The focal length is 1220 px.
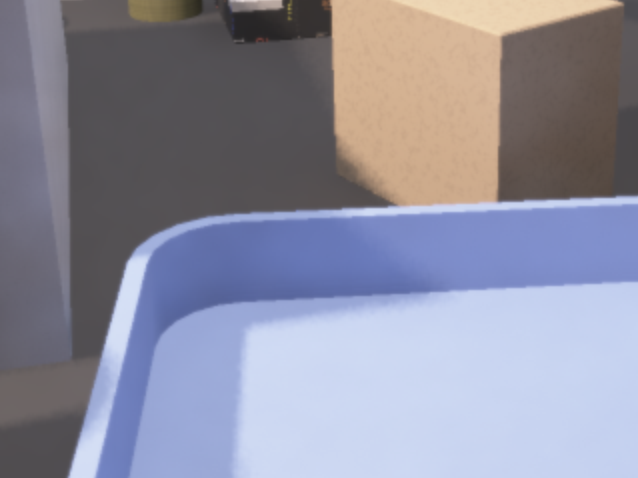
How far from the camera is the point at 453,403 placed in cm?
35.9

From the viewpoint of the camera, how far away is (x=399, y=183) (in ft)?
1.579

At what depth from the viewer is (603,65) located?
17.43 inches

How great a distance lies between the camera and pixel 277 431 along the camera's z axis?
351 millimetres

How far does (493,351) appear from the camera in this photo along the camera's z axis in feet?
1.256

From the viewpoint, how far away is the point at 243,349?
1.284 ft
